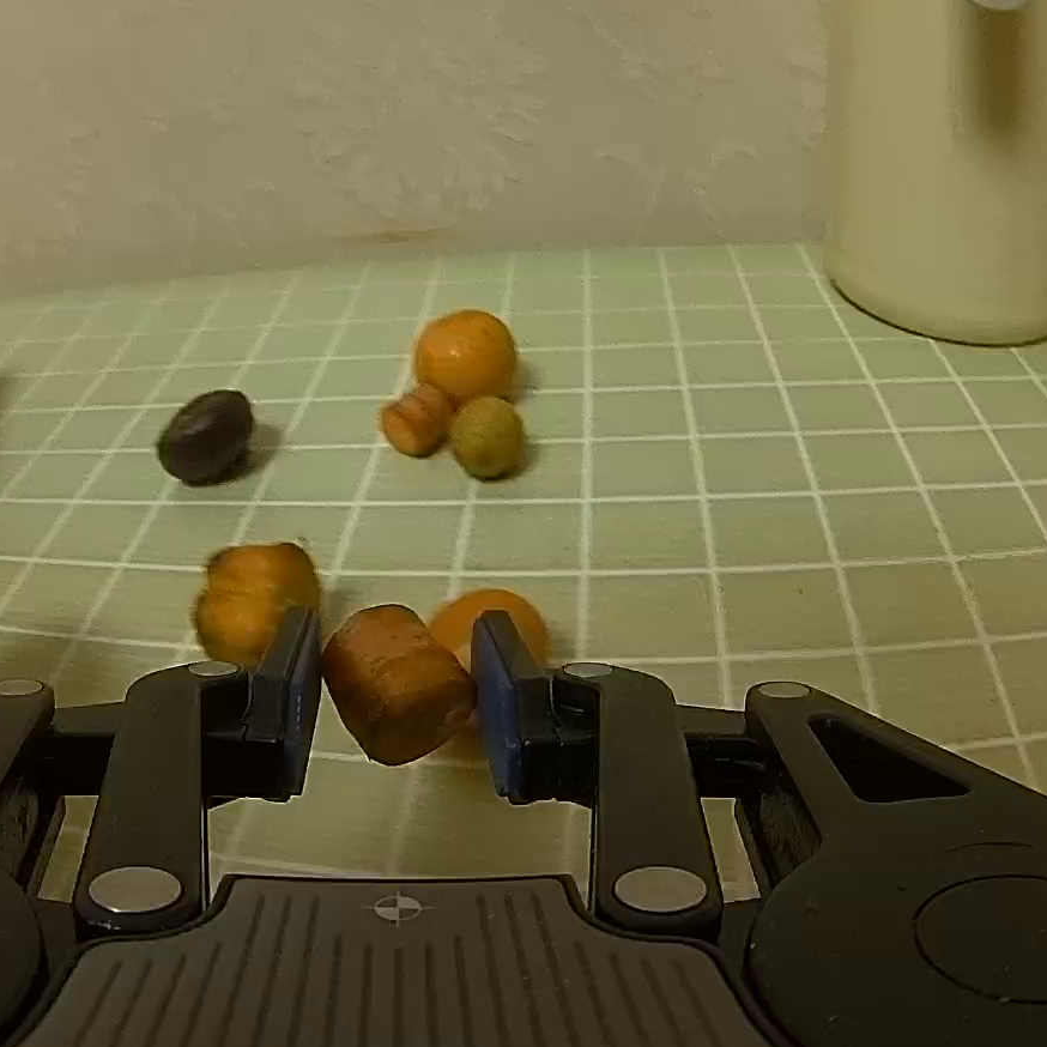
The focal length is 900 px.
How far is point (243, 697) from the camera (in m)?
0.10
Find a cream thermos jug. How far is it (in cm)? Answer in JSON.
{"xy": [921, 17], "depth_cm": 26.6}
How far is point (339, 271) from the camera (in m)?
0.47
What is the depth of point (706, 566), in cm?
24.5
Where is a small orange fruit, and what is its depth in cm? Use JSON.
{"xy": [468, 352], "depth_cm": 31.7}
